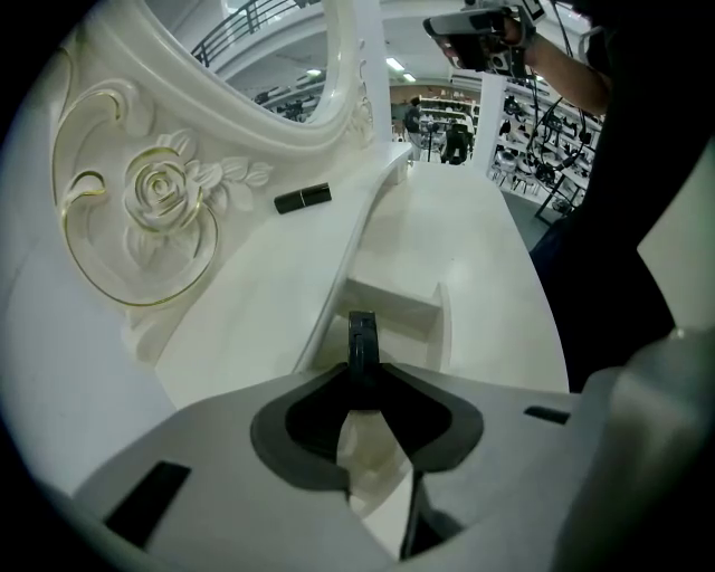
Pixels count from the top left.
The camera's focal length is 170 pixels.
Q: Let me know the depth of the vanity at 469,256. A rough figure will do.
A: 25 centimeters
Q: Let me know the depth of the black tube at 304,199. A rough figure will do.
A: 21 centimeters
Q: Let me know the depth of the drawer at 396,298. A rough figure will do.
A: 15 centimeters
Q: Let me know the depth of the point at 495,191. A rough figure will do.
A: 40 centimeters
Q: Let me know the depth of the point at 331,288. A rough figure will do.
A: 12 centimeters
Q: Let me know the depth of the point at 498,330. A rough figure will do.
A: 17 centimeters
